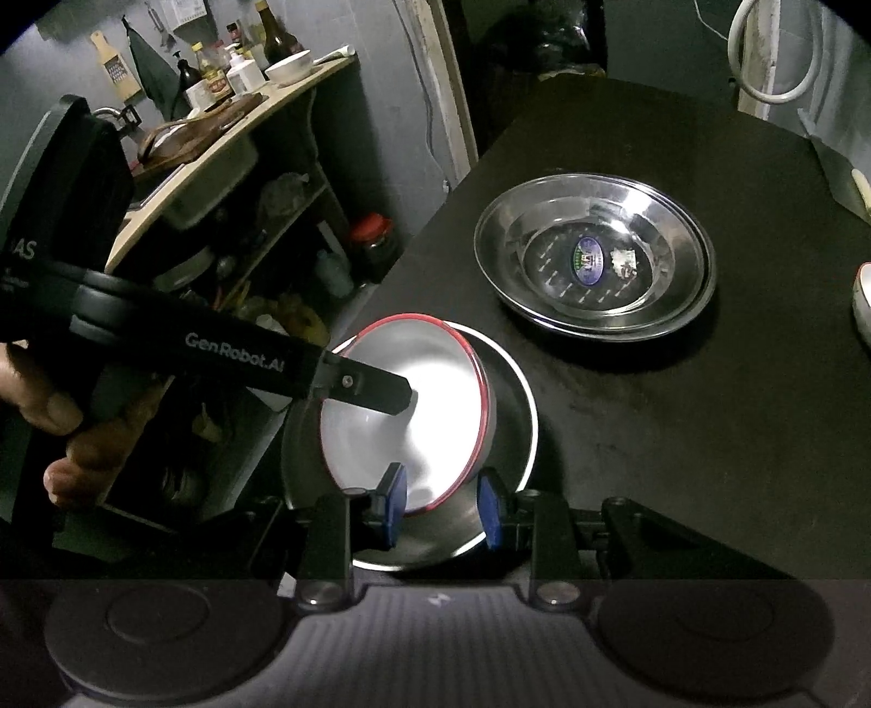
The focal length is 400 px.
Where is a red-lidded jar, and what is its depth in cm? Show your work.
Position in the image: (373, 242)
Endpoints: (353, 254), (397, 241)
Size in the image = sqrt((397 - 353)^2 + (254 - 241)^2) = 46 px
Actual size: about 15.4 cm
Depth = focal length * actual size / size in the image = 400 * 15.4 / 46 = 133.9 cm
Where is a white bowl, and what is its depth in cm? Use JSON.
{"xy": [292, 69], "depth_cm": 72.2}
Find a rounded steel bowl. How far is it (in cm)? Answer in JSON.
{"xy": [594, 256], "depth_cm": 26.6}
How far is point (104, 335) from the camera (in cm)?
8.1
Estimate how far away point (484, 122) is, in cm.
103.2
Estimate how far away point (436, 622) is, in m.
0.049
